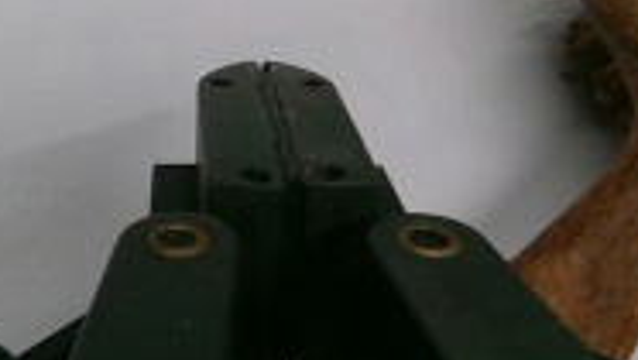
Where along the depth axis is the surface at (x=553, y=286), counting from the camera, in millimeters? Around 115 millimeters.
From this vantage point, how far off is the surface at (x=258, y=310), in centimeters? Maybe 8.1 centimeters.
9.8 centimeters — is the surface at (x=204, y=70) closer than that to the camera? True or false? False.
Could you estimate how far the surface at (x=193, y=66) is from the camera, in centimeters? Maybe 14.1 centimeters.
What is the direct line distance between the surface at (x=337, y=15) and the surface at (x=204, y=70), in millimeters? Close to 34 millimeters.
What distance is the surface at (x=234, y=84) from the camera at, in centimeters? The camera is 9.8 centimeters from the surface at (x=234, y=84).
